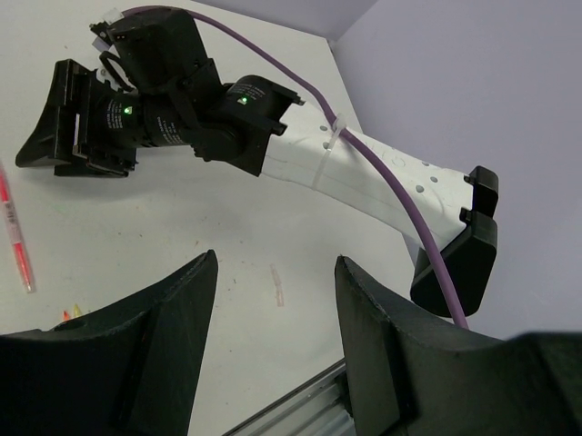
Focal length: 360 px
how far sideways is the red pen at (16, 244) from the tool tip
29.1 cm to the left
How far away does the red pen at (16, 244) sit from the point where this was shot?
38.0 cm
